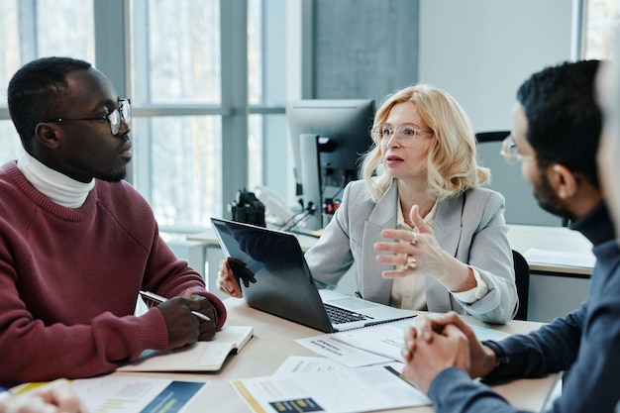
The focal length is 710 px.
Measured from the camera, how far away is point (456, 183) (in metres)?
2.02

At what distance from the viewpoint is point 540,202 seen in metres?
1.16

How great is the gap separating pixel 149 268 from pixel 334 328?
507mm

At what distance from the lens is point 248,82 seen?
154 inches

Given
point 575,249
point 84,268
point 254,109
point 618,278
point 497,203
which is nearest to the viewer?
point 618,278

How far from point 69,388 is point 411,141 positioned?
1216mm

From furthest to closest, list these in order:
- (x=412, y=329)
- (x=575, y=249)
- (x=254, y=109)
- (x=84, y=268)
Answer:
(x=254, y=109), (x=575, y=249), (x=84, y=268), (x=412, y=329)

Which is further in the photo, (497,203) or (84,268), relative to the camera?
(497,203)

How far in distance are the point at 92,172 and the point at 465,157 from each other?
1036 mm

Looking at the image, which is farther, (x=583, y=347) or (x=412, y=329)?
(x=412, y=329)

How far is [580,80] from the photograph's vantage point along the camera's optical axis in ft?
3.46

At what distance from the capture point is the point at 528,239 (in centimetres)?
292

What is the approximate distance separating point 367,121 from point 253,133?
176cm

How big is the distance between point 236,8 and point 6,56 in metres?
1.43

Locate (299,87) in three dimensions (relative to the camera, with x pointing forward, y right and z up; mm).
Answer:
(4844, -71, 809)

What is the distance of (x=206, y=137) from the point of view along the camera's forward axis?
13.8ft

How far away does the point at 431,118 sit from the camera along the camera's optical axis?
2.03m

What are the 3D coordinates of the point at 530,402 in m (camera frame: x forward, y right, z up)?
(1.28, 0.40, -0.35)

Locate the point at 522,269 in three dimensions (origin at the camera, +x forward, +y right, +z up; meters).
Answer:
(2.10, 0.63, -0.19)

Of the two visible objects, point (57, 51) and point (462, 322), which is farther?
point (57, 51)

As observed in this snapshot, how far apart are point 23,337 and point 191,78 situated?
3.08m

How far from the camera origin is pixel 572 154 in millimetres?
1007

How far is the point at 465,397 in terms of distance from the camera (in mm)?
1116
